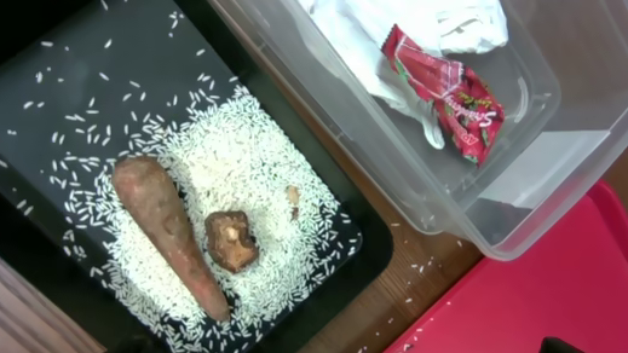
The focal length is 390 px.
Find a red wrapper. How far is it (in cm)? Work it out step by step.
Location: (445, 90)
Opposite edges: (431, 101), (470, 69)
Span in pixels = √((470 − 431)² + (101 − 69)²) = 50 px
Real span ≈ 3.7 cm
Depth = focal length × real span ÷ span in pixels = 390 × 3.7 ÷ 50 = 28.9 cm
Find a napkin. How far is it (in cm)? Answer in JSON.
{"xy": [445, 24], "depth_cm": 29.5}
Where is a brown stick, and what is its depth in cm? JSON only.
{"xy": [167, 230], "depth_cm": 25.2}
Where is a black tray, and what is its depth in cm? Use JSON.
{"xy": [9, 73], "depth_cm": 24.1}
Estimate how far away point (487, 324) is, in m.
0.36
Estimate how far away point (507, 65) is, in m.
0.34
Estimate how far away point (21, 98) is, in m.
0.24
